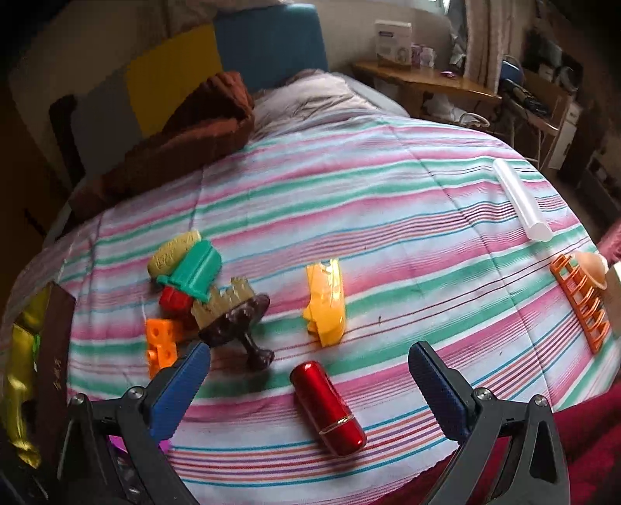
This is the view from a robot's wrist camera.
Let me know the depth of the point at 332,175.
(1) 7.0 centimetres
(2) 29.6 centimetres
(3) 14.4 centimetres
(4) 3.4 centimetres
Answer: 2
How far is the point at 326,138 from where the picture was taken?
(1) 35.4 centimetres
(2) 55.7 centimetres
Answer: 1
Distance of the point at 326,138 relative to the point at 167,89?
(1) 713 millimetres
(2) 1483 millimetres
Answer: 1
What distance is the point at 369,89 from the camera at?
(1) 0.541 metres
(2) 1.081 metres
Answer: 1
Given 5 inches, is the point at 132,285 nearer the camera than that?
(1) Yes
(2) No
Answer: 2
